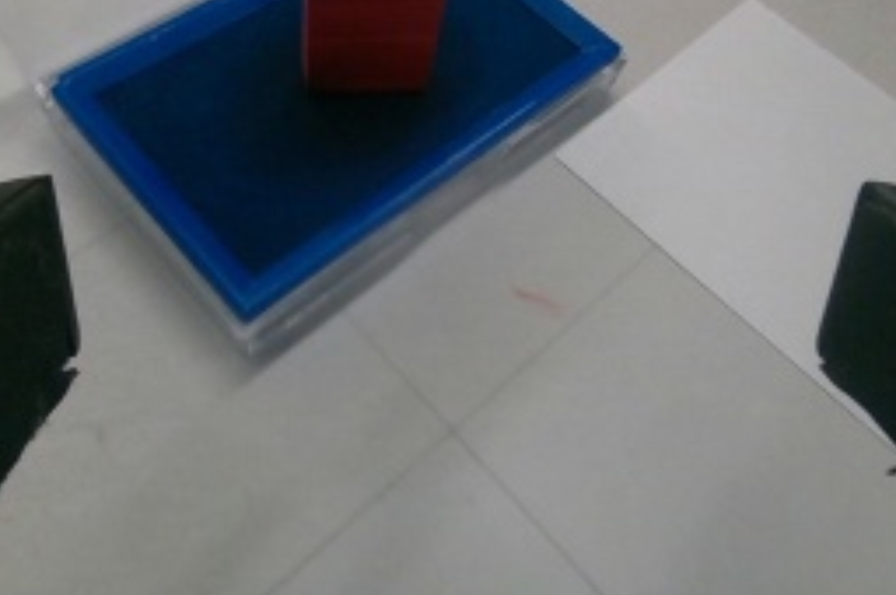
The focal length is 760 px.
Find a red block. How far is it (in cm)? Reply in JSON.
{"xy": [379, 8], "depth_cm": 18.0}
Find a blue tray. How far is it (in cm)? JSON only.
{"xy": [180, 183], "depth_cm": 18.1}
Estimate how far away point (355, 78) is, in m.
0.20
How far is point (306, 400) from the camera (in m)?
0.17
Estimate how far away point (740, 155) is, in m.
0.22
